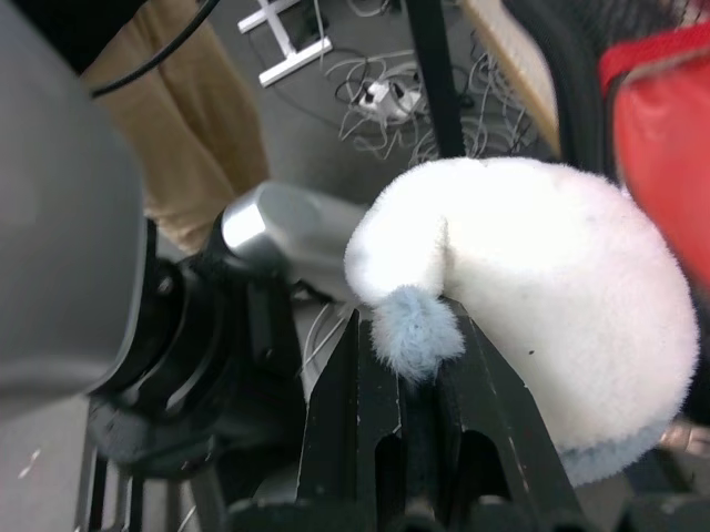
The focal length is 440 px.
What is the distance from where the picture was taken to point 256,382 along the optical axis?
0.805 feet

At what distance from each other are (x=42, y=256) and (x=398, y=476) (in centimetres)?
13.2

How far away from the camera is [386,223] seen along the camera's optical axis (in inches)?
3.87

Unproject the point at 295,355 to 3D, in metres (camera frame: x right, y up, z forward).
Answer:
(-0.035, -0.057, 0.281)

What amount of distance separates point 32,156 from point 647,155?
0.21 m

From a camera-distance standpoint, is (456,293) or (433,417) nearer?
(433,417)

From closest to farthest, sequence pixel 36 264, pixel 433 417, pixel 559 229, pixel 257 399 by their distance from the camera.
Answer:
pixel 433 417 → pixel 559 229 → pixel 36 264 → pixel 257 399

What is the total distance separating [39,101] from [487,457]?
0.17 meters

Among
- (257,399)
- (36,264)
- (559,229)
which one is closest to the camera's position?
(559,229)

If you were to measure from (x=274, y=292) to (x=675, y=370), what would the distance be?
23.3 cm

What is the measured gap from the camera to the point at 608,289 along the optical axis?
9.0 cm

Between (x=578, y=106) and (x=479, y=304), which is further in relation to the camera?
(x=578, y=106)

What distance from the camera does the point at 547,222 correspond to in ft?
0.31

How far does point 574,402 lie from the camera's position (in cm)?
8.9

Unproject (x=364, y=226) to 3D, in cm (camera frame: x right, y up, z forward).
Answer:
(0.3, 0.9, 10.3)

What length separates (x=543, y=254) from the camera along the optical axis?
0.09 m

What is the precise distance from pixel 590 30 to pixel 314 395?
0.647 ft

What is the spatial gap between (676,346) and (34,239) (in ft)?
0.57

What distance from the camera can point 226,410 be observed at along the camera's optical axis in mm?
226

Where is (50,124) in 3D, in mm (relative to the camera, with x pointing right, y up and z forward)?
(-102, 48, 146)

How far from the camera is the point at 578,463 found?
9.2cm

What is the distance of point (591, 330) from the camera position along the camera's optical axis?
0.291 feet

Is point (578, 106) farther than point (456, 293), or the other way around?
point (578, 106)
